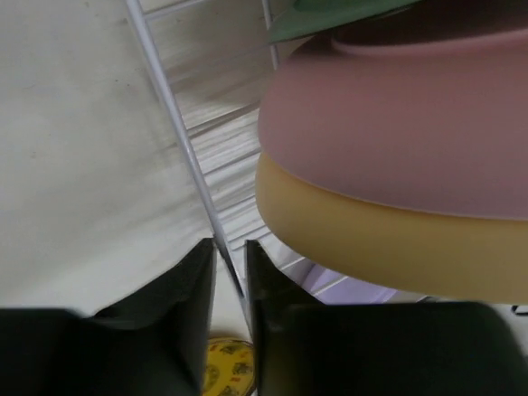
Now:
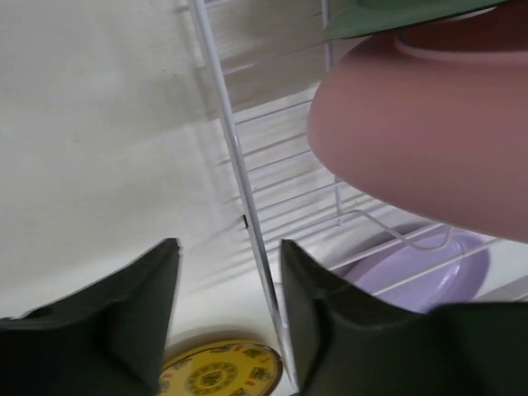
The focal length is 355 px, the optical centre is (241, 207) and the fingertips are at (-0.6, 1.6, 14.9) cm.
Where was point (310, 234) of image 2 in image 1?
[265, 235]
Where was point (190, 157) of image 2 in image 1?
[149, 165]
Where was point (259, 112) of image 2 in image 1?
[212, 116]
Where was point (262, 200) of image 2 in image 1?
[222, 201]
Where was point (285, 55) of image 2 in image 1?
[234, 58]
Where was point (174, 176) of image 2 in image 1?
[136, 185]
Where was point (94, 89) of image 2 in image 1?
[46, 103]
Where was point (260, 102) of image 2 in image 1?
[213, 105]
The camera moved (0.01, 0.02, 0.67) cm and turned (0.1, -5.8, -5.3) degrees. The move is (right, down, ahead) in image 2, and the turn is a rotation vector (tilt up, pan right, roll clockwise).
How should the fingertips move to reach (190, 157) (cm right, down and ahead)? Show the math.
In image 1: (149, 165)
Lens distortion: small
Corrected for the turn = (149, 165) rotated by (-0.1, 5.8, 5.3) degrees = (191, 160)
Disparity in y = 160 − 157 = 3 px, too small to triangulate
Estimated depth ≈ 21.8 cm
Right of the camera = (x − centre x) × depth / focal length = (190 − 241) × 21.8 / 355 = -3.1 cm
Down from the camera = (y − centre y) × depth / focal length = (157 − 207) × 21.8 / 355 = -3.1 cm
Offset = (right, down, depth) − fingertips = (-3.1, -3.1, 21.8) − (-0.6, 1.6, 14.9) = (-2.5, -4.7, 6.9) cm
Between the fingers? no
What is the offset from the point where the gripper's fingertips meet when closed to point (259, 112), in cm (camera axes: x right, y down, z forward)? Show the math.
In image 1: (212, 116)
Lens distortion: small
Corrected for the turn = (212, 116) rotated by (-0.1, 5.8, 5.3) degrees = (256, 116)
Disparity in y = 116 − 112 = 4 px, too small to triangulate
Estimated depth ≈ 21.6 cm
Right of the camera = (x − centre x) × depth / focal length = (259 − 241) × 21.6 / 355 = 1.1 cm
Down from the camera = (y − centre y) × depth / focal length = (112 − 207) × 21.6 / 355 = -5.8 cm
Offset = (right, down, depth) − fingertips = (1.1, -5.8, 21.6) − (-0.6, 1.6, 14.9) = (1.7, -7.4, 6.7) cm
Between the fingers? no
